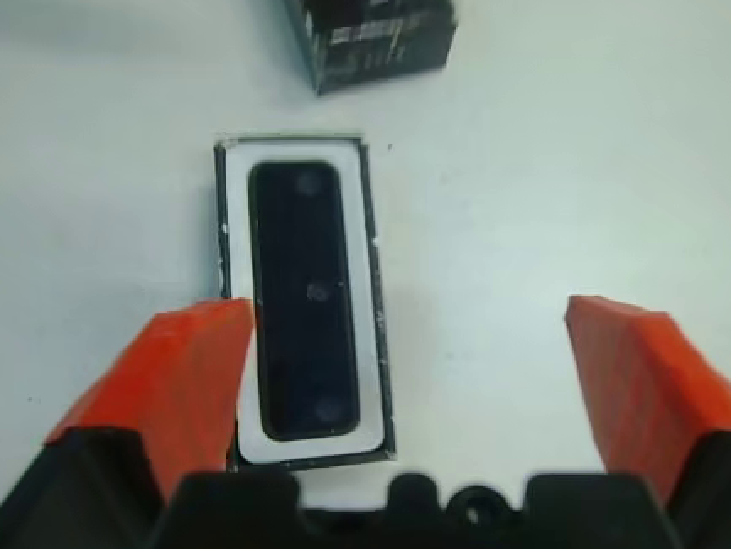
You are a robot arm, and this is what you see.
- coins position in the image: no coins in this image
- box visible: Y
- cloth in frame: N
